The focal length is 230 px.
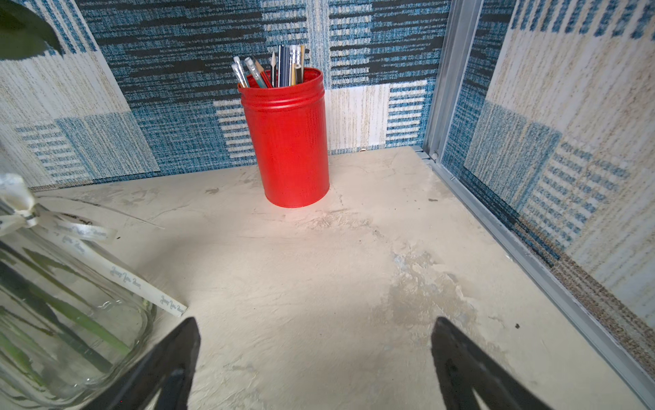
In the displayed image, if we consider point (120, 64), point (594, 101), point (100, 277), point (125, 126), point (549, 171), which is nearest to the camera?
point (100, 277)

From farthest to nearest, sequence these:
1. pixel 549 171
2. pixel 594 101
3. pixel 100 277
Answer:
1. pixel 549 171
2. pixel 594 101
3. pixel 100 277

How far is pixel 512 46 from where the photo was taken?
304mm

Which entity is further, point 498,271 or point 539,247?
point 539,247

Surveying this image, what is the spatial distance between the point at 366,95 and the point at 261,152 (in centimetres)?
24.6

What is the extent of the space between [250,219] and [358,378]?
22.5cm

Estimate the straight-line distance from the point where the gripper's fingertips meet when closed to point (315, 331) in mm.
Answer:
128

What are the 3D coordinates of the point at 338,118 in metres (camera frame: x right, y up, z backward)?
(0.028, 0.154, -0.451)

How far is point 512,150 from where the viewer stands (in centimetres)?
32.5

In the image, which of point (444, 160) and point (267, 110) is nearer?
point (267, 110)

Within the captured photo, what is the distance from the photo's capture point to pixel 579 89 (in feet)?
0.782

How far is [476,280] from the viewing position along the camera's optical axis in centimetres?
23.8

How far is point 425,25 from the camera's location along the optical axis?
38.3 cm

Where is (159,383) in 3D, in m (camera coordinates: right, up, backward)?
(-0.052, -0.053, -0.072)

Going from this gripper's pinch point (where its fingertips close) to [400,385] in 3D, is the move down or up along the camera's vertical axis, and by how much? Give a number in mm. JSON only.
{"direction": "down", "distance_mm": 79}

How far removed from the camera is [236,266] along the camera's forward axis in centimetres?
26.7

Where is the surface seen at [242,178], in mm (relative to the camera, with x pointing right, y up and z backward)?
(-144, 40, -408)

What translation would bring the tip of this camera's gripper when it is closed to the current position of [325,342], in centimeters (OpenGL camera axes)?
(0.1, -6.3, -10.6)

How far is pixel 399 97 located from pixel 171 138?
443 millimetres

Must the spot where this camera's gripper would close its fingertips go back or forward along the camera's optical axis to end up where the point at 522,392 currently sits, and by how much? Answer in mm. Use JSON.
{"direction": "back", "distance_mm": 34}

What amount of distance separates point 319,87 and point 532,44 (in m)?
0.264

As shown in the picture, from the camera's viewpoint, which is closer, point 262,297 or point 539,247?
point 262,297

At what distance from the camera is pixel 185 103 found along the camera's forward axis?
0.407 metres

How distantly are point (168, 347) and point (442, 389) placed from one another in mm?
101

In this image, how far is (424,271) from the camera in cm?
24.9

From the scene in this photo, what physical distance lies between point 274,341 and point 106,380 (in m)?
0.130

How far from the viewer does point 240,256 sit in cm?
27.8
